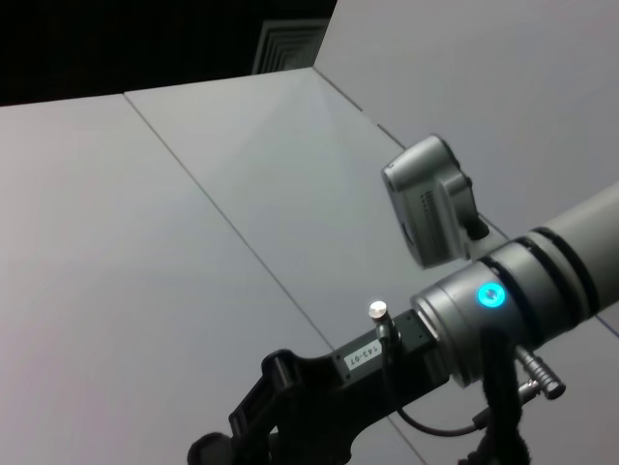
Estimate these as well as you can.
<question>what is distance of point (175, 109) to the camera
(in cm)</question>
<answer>82.7 cm.</answer>
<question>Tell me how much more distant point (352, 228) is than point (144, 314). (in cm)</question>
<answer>18.0 cm.</answer>
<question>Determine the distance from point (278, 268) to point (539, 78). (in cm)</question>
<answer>44.8 cm.</answer>
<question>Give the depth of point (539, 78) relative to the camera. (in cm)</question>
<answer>80.4 cm.</answer>
